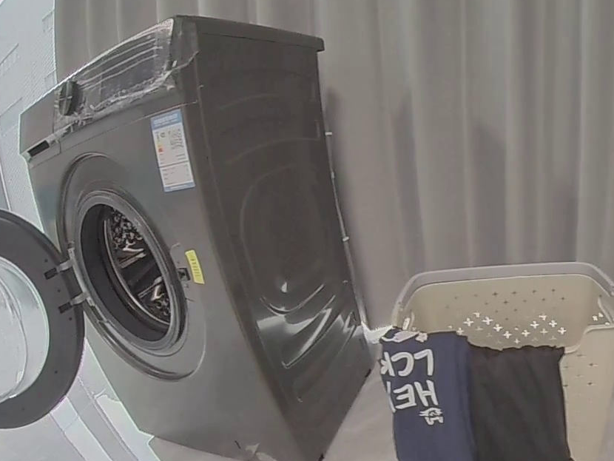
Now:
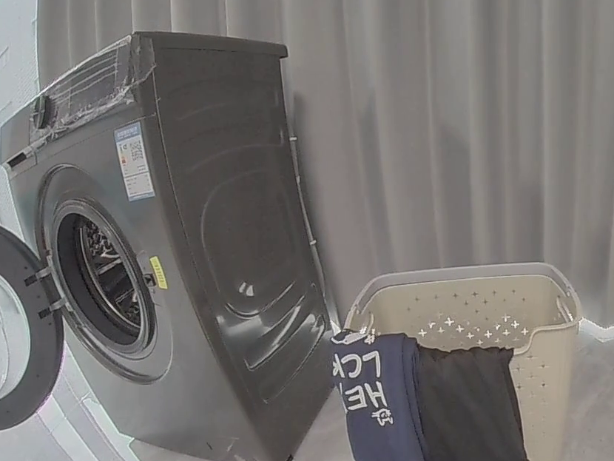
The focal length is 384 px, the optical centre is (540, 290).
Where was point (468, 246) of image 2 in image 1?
[501, 245]
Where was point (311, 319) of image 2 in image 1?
[343, 316]
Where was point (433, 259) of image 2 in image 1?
[465, 258]
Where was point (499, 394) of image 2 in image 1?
[550, 392]
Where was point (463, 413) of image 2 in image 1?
[513, 411]
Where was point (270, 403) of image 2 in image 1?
[303, 402]
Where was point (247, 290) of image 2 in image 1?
[283, 286]
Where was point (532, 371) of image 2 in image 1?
[580, 370]
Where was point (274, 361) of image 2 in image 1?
[308, 359]
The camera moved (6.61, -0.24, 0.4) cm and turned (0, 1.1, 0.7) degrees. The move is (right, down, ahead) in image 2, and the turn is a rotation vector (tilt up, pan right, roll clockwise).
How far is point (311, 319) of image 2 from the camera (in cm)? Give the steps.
In image 1: (343, 316)
Lens distortion: too large to triangulate
Estimated depth ≈ 85.1 cm
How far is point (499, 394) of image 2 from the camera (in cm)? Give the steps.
In image 1: (550, 392)
Lens distortion: small
Without the rotation = (550, 392) rotated by (0, -1.1, -0.7) degrees = (544, 392)
Shift in x = 544 − 499 = 45 px
Pixels from centre = 544 − 540 = 4 px
Depth = (focal length × move right − pixels from centre × move ahead) / shift = (384 × 6.61 − 4 × 0.4) / 45 = (2538.24 − 1.6) / 45 = 2536.64 / 45 = 56.4 cm
